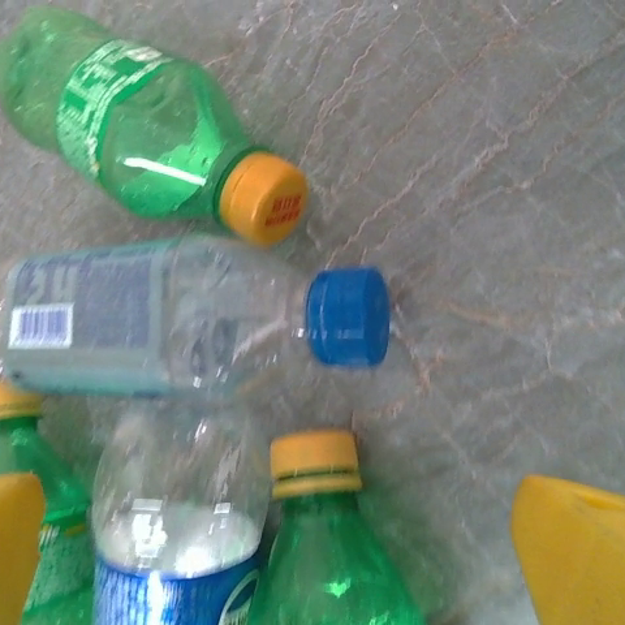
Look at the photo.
### how wide would u say the yellow-capped green bottle at x=132, y=113 is
roughly 2.2 inches

